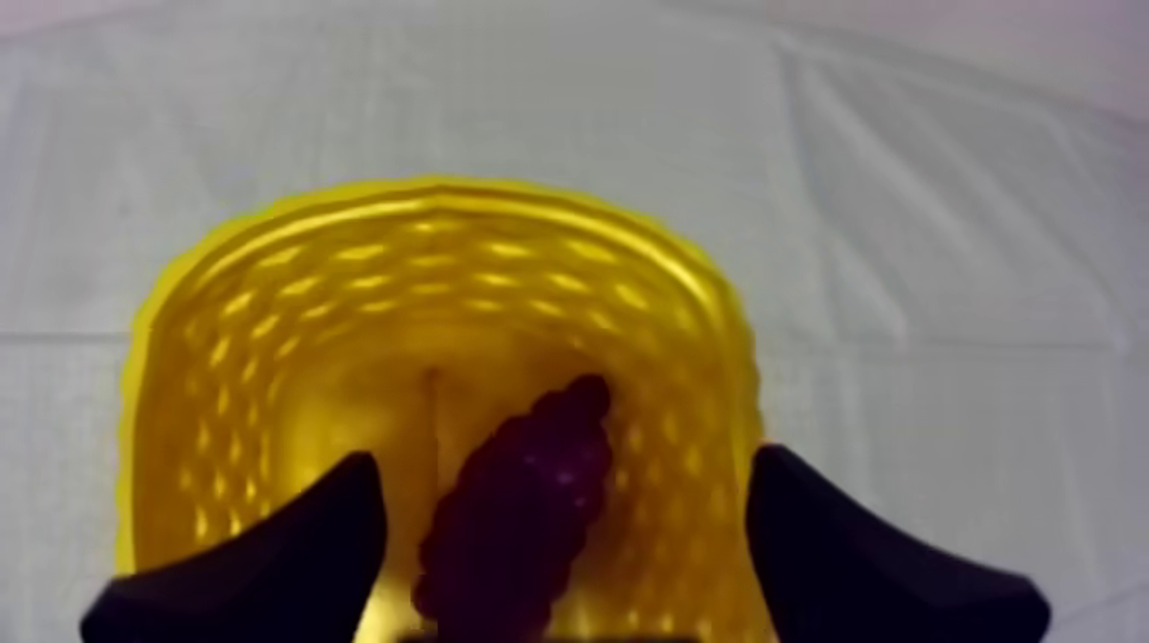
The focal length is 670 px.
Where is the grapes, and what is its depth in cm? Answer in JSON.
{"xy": [513, 505], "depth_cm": 21.1}
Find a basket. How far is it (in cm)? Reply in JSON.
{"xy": [259, 342], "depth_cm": 21.2}
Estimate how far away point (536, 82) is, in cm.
31.9
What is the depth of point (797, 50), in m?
0.360
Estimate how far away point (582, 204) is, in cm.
19.4
